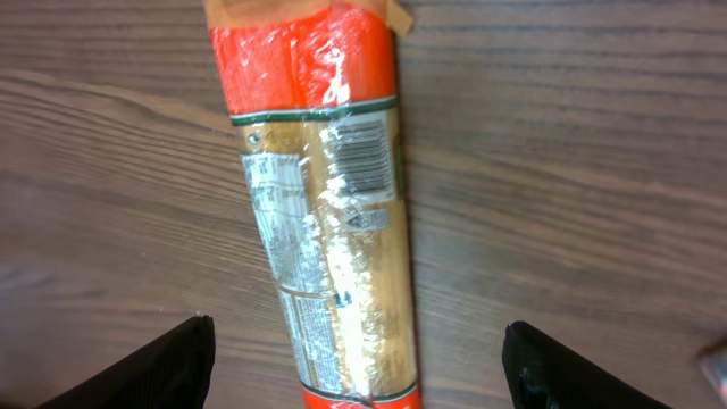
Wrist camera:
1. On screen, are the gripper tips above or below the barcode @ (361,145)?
below
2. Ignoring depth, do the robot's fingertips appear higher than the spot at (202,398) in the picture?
yes
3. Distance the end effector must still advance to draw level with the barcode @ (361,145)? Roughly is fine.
about 0.09 m
